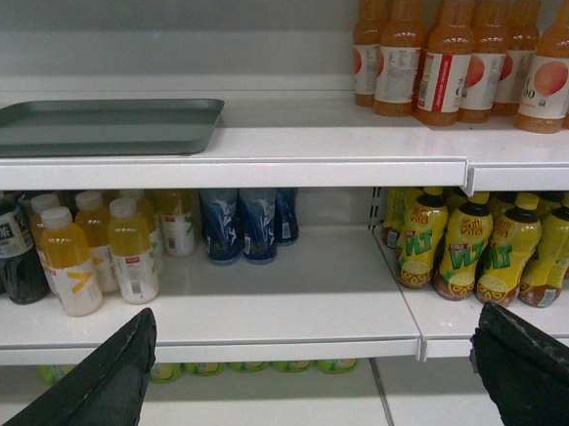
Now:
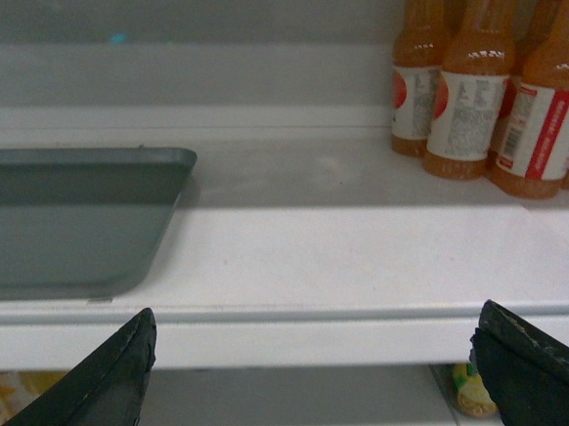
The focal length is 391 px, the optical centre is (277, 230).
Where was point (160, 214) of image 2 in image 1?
[206, 127]
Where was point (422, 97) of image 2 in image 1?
[371, 64]
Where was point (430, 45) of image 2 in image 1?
[375, 30]
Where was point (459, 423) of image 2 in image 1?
[402, 291]
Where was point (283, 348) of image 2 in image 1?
[279, 176]
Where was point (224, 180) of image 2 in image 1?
[242, 117]
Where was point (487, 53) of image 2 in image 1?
[405, 33]
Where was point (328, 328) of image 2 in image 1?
[302, 165]
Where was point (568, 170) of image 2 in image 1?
[459, 108]
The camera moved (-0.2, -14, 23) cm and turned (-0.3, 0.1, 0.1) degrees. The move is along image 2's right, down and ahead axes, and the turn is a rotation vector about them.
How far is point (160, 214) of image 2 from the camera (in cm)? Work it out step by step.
In image 1: (206, 127)
Lens distortion: small
With the camera's turn undone = (206, 127) rotated by (0.3, -0.1, -0.1) degrees = (205, 125)
Disparity in y = 125 - 214 = -89 px
Pixels from centre = 125 - 230 = -105 px
Depth = (focal length * move down - pixels from centre * move ahead) / disparity = (391 * (-14) - (-105) * 23) / (-89) = (-5474 - (-2415)) / (-89) = -3059 / (-89) = 34.4 cm
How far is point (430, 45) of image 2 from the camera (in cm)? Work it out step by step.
In image 1: (375, 30)
Lens distortion: small
With the camera's turn undone = (375, 30) rotated by (0.3, -0.1, -0.1) degrees = (374, 27)
Disparity in x = 374 - 430 = -56 px
Pixels from centre = 374 - 277 = 97 px
Depth = (focal length * move right - pixels from centre * move ahead) / disparity = (391 * (-0.2) - 97 * 23) / (-56) = (-78.2 - 2231) / (-56) = -2309.2 / (-56) = 41.2 cm
